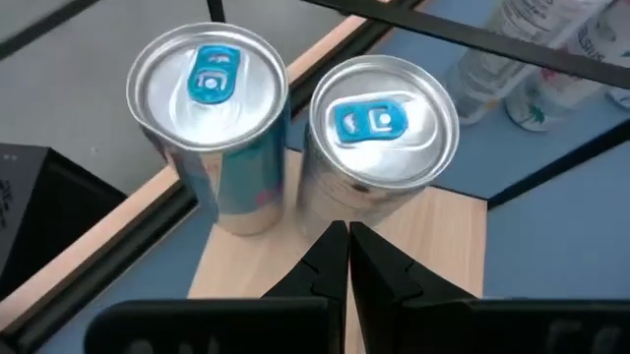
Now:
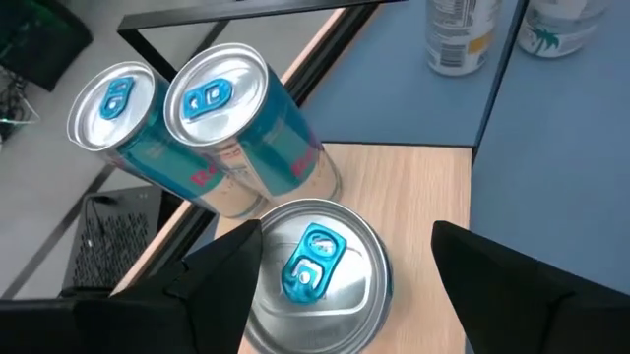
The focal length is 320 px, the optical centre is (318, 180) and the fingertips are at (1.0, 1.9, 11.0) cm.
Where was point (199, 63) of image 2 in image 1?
[355, 66]
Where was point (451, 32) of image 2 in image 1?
[480, 88]
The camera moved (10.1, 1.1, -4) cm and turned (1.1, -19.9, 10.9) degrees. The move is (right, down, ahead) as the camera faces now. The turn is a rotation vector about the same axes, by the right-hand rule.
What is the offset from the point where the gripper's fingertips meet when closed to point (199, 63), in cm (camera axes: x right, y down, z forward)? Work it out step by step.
Same point in image 1: (355, 66)
Lens distortion: small
Corrected for the turn = (355, 66) rotated by (-1.1, 19.9, -10.9) degrees = (451, 46)
Disparity in x = 451 − 199 = 252 px
Pixels from centre = 451 − 318 = 133 px
Depth = (focal length × move right − pixels from centre × move ahead) / disparity = (320 × 10.1 − 133 × (-4)) / 252 = (3232 − (-532)) / 252 = 3764 / 252 = 14.9 cm
Right of the camera = (x − centre x) × depth / focal length = (199 − 318) × 14.9 / 320 = -5.5 cm
Down from the camera = (y − centre y) × depth / focal length = (63 − 180) × 14.9 / 320 = -5.4 cm
From the fingertips = (right, down, depth) − fingertips = (-5.5, -5.4, 14.9) − (1.0, 1.9, 11.0) = (-6.5, -7.3, 3.9) cm
Between the fingers? no
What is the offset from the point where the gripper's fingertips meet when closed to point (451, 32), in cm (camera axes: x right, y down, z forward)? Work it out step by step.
Same point in image 1: (480, 88)
Lens distortion: small
Corrected for the turn = (480, 88) rotated by (-1.1, 19.9, -10.9) degrees = (626, 20)
Disparity in x = 626 − 451 = 175 px
Pixels from centre = 626 − 318 = 308 px
Depth = (focal length × move right − pixels from centre × move ahead) / disparity = (320 × 10.1 − 308 × (-4)) / 175 = (3232 − (-1232)) / 175 = 4464 / 175 = 25.5 cm
Right of the camera = (x − centre x) × depth / focal length = (451 − 318) × 25.5 / 320 = 10.6 cm
Down from the camera = (y − centre y) × depth / focal length = (32 − 180) × 25.5 / 320 = -11.8 cm
From the fingertips = (right, down, depth) − fingertips = (10.6, -11.8, 25.5) − (1.0, 1.9, 11.0) = (9.6, -13.7, 14.5) cm
Between the fingers? no
